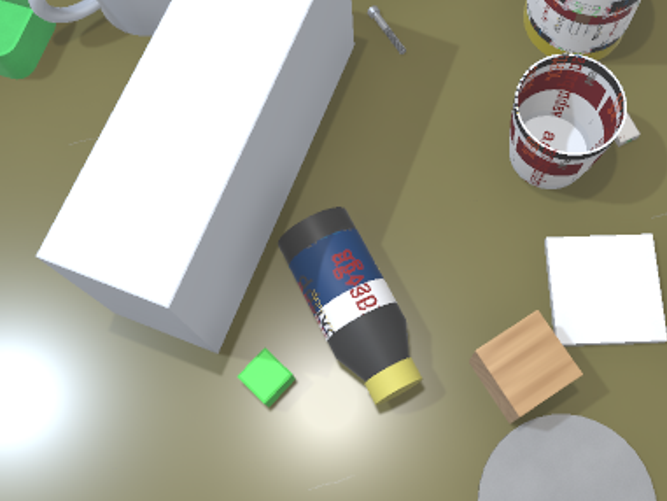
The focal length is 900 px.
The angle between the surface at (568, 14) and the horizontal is 90 deg.
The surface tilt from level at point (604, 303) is 0 deg.
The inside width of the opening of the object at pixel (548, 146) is 60 mm.
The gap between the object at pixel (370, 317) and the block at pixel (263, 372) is 25 mm.
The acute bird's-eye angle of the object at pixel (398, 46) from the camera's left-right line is 58 deg.
